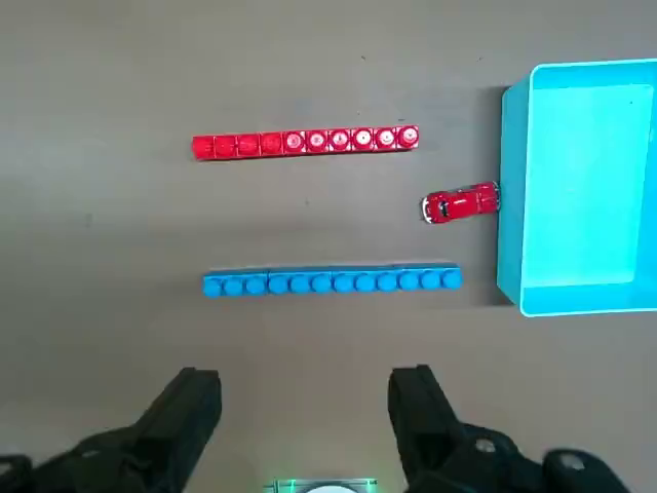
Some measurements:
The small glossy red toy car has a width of 4.2 cm.
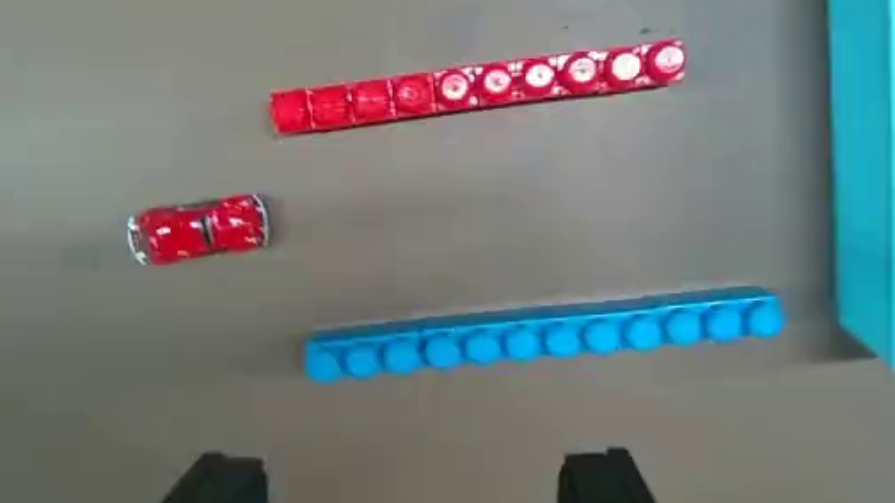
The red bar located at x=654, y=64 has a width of 3.1 cm.
